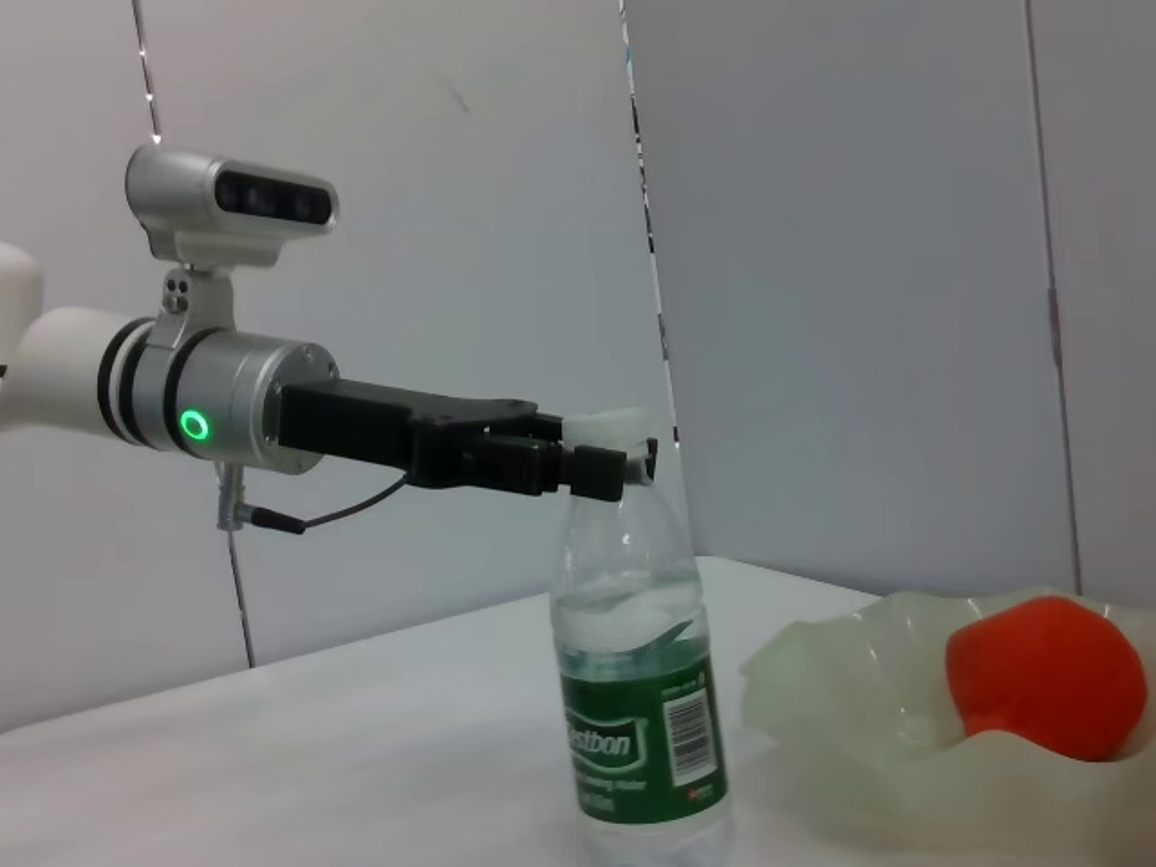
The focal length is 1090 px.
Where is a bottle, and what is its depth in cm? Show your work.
Position in the image: (633, 642)
Endpoints: (556, 652), (707, 633)
Size in the image = sqrt((707 - 556)^2 + (652 - 633)^2) = 152 px
Real size: about 5.8 cm
Distance = focal length * real size / size in the image = 1090 * 5.8 / 152 = 41.6 cm
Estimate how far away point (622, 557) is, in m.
0.413
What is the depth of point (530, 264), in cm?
94.9
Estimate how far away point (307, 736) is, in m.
0.694
